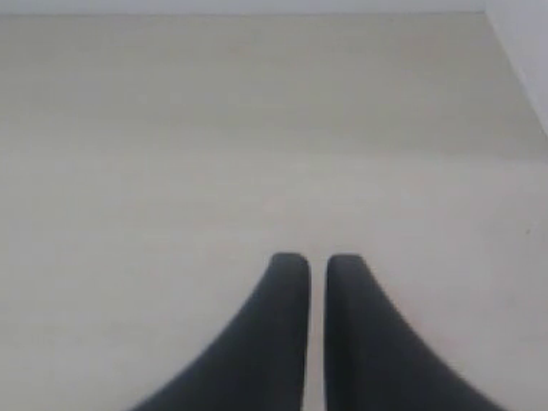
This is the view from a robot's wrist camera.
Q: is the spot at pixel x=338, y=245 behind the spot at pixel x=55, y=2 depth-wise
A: no
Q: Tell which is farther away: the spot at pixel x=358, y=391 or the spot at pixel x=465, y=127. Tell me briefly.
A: The spot at pixel x=465, y=127 lies farther out.
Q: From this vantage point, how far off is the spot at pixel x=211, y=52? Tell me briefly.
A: The depth is 63.2 cm.
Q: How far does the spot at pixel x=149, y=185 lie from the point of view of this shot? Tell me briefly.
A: The depth is 47.0 cm.
